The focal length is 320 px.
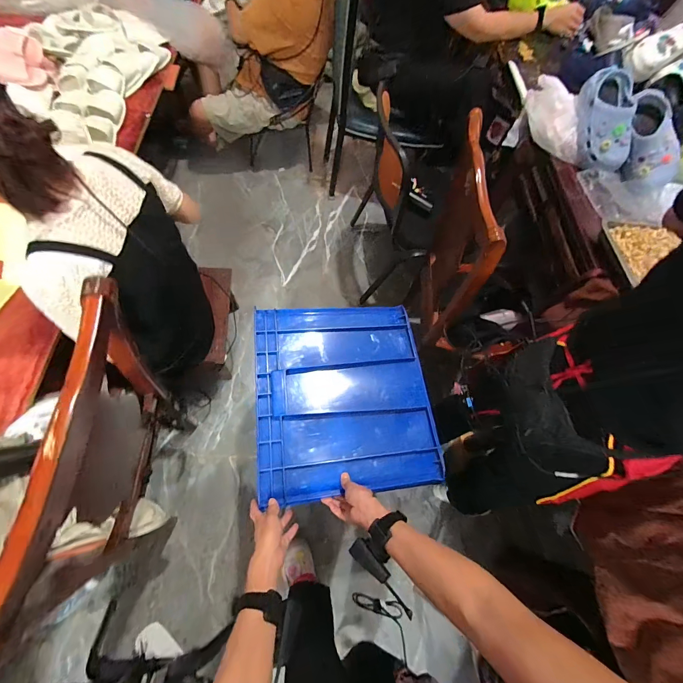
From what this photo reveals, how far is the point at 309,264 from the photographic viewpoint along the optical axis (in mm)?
1757

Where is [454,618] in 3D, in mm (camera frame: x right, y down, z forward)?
(135, 330, 380)

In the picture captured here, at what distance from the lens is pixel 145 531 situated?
0.811 m

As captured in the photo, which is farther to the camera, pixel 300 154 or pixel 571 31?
pixel 300 154

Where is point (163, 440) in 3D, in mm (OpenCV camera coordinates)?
(-682, 380, 1222)

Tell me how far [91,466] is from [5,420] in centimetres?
44.5

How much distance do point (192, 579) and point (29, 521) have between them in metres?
1.016

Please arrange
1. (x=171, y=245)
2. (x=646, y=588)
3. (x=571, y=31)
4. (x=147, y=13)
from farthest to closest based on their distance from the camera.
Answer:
(x=147, y=13) > (x=571, y=31) > (x=171, y=245) > (x=646, y=588)

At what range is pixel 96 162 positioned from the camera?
66.7 cm

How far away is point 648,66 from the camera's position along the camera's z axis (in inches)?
43.96

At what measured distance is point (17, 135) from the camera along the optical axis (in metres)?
0.490

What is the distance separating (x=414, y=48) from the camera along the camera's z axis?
1515mm

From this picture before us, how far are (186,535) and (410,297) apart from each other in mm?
1301

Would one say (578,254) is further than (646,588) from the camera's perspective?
Yes

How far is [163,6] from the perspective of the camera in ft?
5.119

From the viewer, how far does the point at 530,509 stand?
1.256 metres

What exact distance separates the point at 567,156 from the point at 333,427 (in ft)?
3.606

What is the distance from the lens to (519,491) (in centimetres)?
127.1

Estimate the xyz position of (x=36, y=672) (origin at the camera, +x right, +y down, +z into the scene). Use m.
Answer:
(-0.901, 0.977, 0.941)

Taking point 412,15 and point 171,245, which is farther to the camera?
point 412,15

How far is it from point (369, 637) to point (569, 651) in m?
1.137

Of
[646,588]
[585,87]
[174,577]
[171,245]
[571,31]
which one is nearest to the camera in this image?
[646,588]

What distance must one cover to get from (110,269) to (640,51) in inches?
70.87
